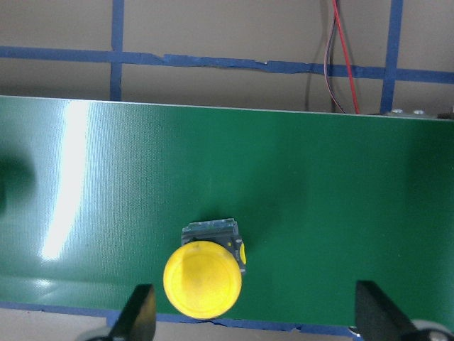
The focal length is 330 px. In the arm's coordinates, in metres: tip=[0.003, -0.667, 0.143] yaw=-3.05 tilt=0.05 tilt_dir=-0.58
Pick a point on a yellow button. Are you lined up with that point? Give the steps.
Yellow button: pixel (202, 275)
Spot straight below the gripper: (250, 246)
Offset right in the picture ≈ -0.026 m
Offset up in the picture ≈ 0.006 m, after correcting for the viewing angle (in raw pixels, the point is below the landing spot)
Picture right, in the arm's axes = (cos(yaw), sin(yaw)) = (cos(-3.05), sin(-3.05)) = (-0.996, -0.091)
Picture up, in the arm's axes = (-sin(yaw), cos(yaw)) = (0.091, -0.996)
Move = offset right × picture right + offset up × picture up = -0.026 × (-0.996, -0.091) + 0.006 × (0.091, -0.996) = (0.026, -0.004) m
Goal = tip + move = (0.003, -0.667) + (0.026, -0.004) = (0.029, -0.671) m
Length of the move = √(0.026² + (-0.004)²) = 0.026 m
Lined up (within 0.02 m)? 0.026 ≥ 0.02, so no
